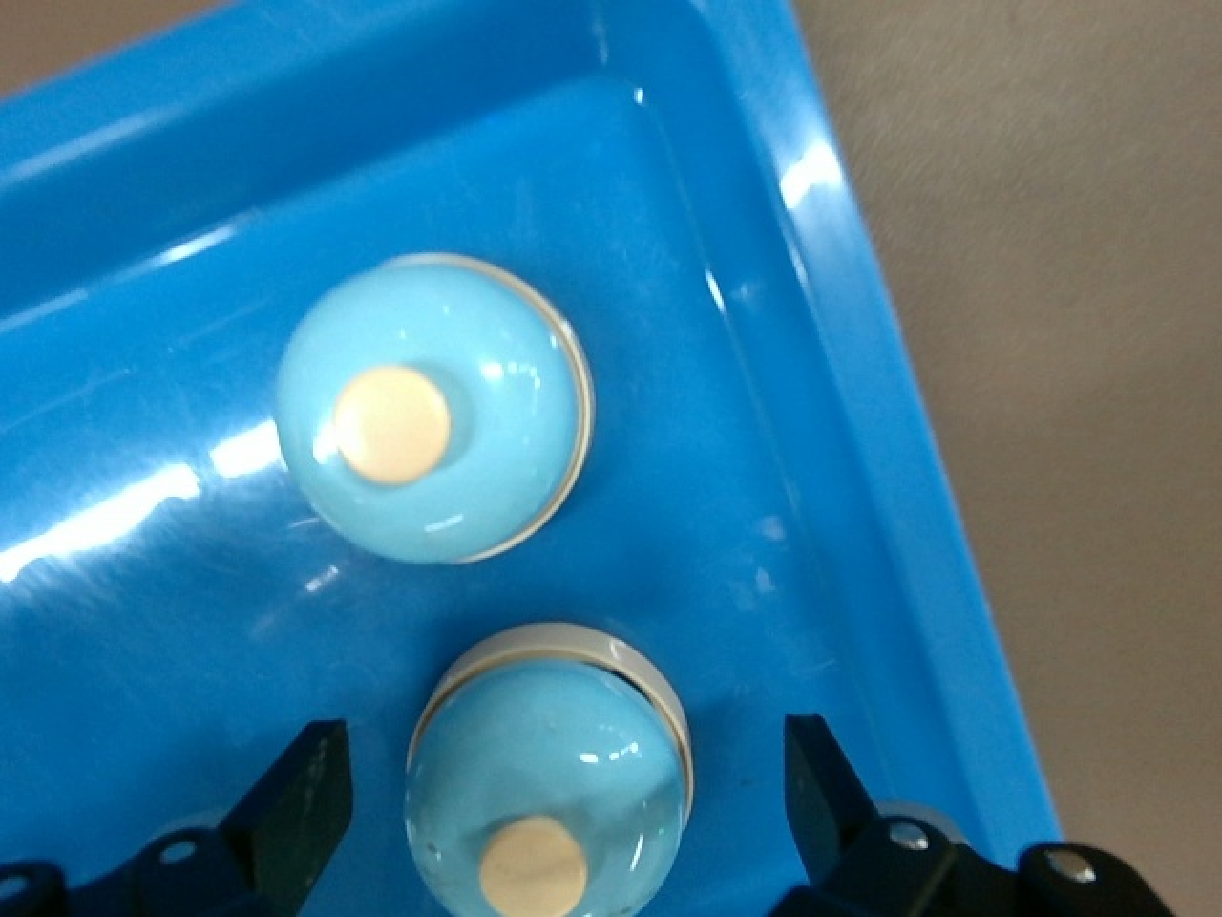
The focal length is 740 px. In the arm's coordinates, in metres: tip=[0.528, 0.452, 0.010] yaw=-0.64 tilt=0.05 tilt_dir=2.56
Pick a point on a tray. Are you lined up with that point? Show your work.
Tray: pixel (634, 153)
Where the gripper would land: (567, 730)
Offset right in the picture: about 0.016 m
Offset up in the picture: about 0.124 m
Picture right, in the arm's axes = (cos(yaw), sin(yaw)) = (cos(-0.64), sin(-0.64)) = (0.802, -0.597)
Picture up, in the arm's axes = (-sin(yaw), cos(yaw)) = (0.597, 0.802)
Move = offset right * picture right + offset up * picture up = 0.016 * (0.802, -0.597) + 0.124 * (0.597, 0.802) = (0.087, 0.090) m
Goal = tip + move = (0.528, 0.452) + (0.087, 0.090) = (0.615, 0.542) m
Distance to move = sqrt(0.087^2 + 0.090^2) = 0.125 m
Lined up (within 0.02 m)? 0.125 >= 0.02, so no
